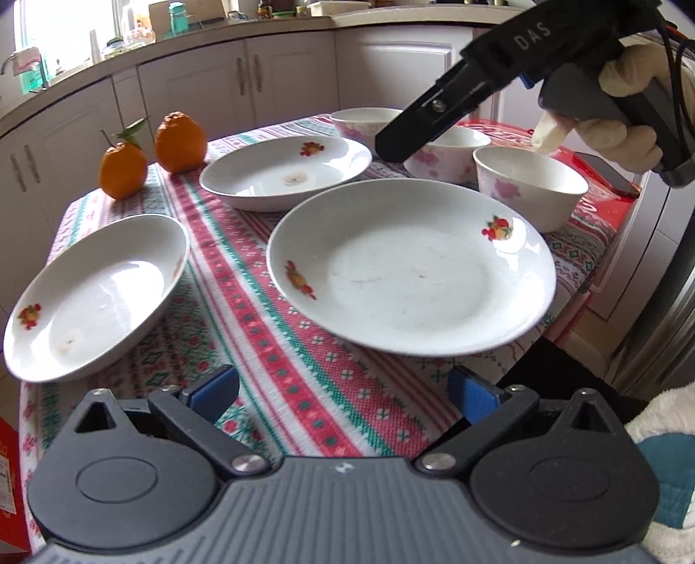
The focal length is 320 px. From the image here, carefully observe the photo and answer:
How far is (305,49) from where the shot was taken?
96.9 cm

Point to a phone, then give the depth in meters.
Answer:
(606, 174), 0.409 meters

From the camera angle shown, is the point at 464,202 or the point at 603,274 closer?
the point at 464,202

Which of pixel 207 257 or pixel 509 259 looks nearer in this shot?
pixel 509 259

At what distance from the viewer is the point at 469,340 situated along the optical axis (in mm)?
158

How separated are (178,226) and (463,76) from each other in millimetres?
216

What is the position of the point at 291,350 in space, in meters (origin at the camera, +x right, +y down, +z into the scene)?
(-0.029, 0.033, 0.178)

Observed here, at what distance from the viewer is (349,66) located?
103.9 centimetres

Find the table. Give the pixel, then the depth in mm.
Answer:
[269, 347], 179 mm

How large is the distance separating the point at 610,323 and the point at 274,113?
1338 millimetres

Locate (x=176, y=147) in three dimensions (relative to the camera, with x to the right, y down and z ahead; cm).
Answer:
(-23.7, -20.3, 38.1)

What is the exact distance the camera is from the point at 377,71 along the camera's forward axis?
37.53 inches

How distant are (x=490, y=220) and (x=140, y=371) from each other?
268 mm

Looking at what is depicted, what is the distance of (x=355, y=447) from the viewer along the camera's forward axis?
133 millimetres

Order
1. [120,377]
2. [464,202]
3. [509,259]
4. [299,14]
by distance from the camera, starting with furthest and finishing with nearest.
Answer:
[299,14]
[464,202]
[509,259]
[120,377]

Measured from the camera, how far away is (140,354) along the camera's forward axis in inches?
6.92

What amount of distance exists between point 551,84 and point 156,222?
298 millimetres

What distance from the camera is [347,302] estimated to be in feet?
0.640

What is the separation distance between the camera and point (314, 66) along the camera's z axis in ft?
3.395
